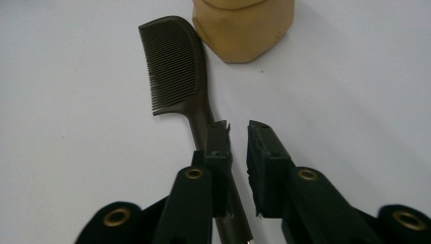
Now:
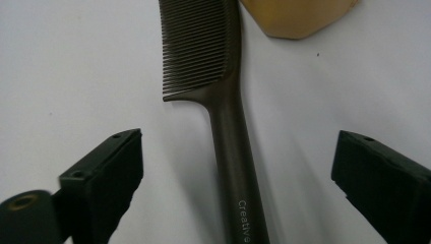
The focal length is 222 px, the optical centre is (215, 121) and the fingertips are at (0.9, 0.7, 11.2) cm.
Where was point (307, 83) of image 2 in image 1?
[256, 92]
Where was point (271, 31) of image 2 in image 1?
[227, 59]
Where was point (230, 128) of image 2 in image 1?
[204, 126]
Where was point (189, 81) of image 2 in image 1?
[171, 99]
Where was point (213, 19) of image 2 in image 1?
[185, 55]
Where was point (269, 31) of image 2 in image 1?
[225, 59]
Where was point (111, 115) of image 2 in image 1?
[113, 132]
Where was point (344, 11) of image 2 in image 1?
[273, 42]
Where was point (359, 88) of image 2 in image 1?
[293, 91]
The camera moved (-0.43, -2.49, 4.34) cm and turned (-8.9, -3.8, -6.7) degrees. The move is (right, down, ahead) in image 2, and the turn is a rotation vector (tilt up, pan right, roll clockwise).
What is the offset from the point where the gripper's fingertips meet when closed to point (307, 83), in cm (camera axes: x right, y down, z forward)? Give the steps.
Match in image 1: (256, 92)
Lens distortion: small
Corrected for the turn = (256, 92) rotated by (8.9, 3.8, 6.7) degrees = (278, 61)
Parallax in x = 278 − 307 = -29 px
Pixels from centre = 278 − 215 = 63 px
Depth = (focal length × move right − pixels from centre × move ahead) ÷ parallax = (222 × (-0.43) − 63 × 4.34) ÷ (-29) = (-95.46 − 273.42) ÷ (-29) = -368.88 ÷ (-29) = 12.7 cm
Right of the camera = (x − centre x) × depth ÷ focal length = (307 − 215) × 12.7 ÷ 222 = 5.3 cm
Down from the camera = (y − centre y) × depth ÷ focal length = (83 − 121) × 12.7 ÷ 222 = -2.2 cm
Offset = (right, down, depth) − fingertips = (5.3, -2.2, 12.7) − (0.9, 0.7, 11.2) = (4.4, -2.9, 1.5) cm
Between the fingers? no
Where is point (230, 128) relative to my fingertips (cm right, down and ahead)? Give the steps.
Match in image 1: (204, 126)
Lens distortion: small
Corrected for the turn = (204, 126) rotated by (8.9, 3.8, 6.7) degrees = (220, 91)
Parallax in y = 91 − 128 = -37 px
Pixels from centre = 91 − 121 = -30 px
Depth = (focal length × move down − pixels from centre × move ahead) ÷ parallax = (222 × (-2.49) − (-30) × 4.34) ÷ (-37) = (-552.78 − (-130.2)) ÷ (-37) = -422.58 ÷ (-37) = 11.4 cm
Right of the camera = (x − centre x) × depth ÷ focal length = (230 − 215) × 11.4 ÷ 222 = 0.8 cm
Down from the camera = (y − centre y) × depth ÷ focal length = (128 − 121) × 11.4 ÷ 222 = 0.4 cm
Offset = (right, down, depth) − fingertips = (0.8, 0.4, 11.4) − (0.9, 0.7, 11.2) = (-0.1, -0.3, 0.2) cm
Between the fingers? yes
